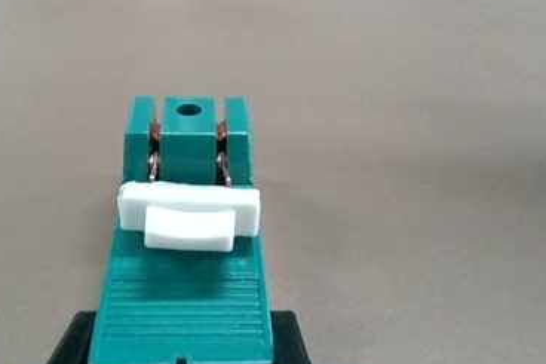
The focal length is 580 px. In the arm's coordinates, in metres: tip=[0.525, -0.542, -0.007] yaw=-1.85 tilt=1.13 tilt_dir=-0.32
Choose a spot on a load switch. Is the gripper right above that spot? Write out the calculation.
Load switch: at (189, 229)
Where the gripper would land: (186, 343)
Error right in the picture ≈ 0.000 m
Error up in the picture ≈ 0.003 m
Picture right, in the arm's axes = (cos(yaw), sin(yaw)) = (cos(-1.85), sin(-1.85)) = (-0.276, -0.961)
Picture up, in the arm's axes = (-sin(yaw), cos(yaw)) = (0.961, -0.276)
Move = error right · picture right + error up · picture up = 0.000 · (-0.276, -0.961) + 0.003 · (0.961, -0.276) = (0.003, -0.001) m
New position = tip + move = (0.525, -0.542) + (0.003, -0.001) = (0.528, -0.543) m
Length of the move = √(0.003² + (-0.001)²) = 0.003 m
Lined up (within 0.02 m)? 0.003 < 0.02, so yes
